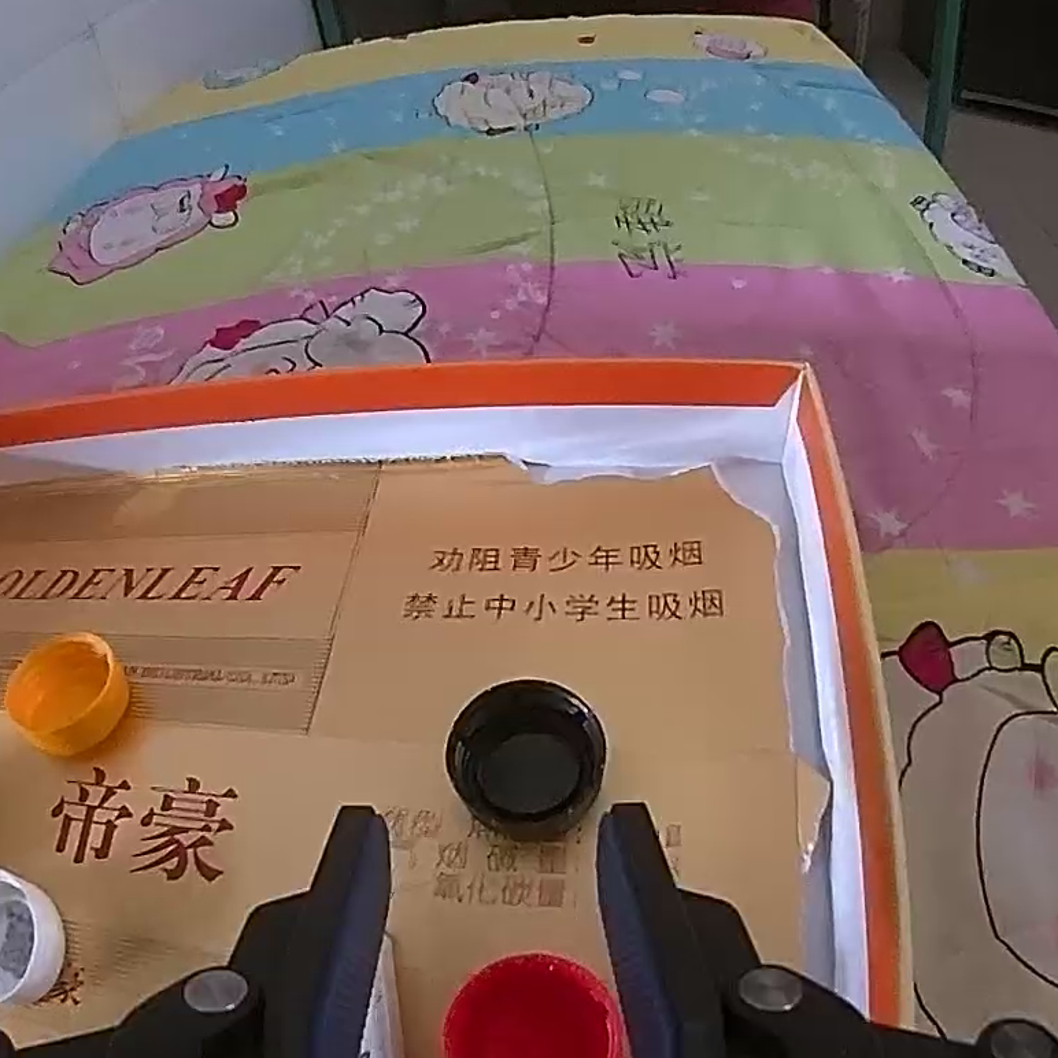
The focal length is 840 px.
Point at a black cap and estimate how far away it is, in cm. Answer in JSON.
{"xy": [526, 746], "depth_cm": 16.1}
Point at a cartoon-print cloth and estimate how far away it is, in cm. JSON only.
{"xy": [717, 189], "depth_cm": 31.1}
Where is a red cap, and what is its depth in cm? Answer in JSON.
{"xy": [535, 1031], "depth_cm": 13.2}
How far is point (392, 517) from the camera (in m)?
0.215
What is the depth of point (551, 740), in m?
0.161
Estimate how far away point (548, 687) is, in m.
0.164
